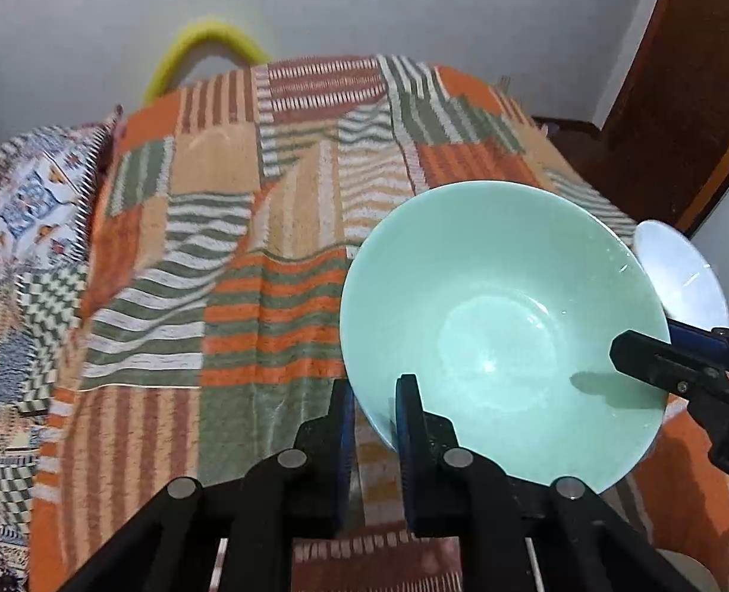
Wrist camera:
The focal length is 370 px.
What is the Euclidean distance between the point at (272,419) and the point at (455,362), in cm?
12.3 centimeters
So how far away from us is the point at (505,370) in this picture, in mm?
168 millimeters
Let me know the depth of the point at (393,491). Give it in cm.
19.1 centimeters
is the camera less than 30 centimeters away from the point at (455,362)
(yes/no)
yes
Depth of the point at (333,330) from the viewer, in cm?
25.7 centimeters
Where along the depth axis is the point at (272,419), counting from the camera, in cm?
21.8 centimeters
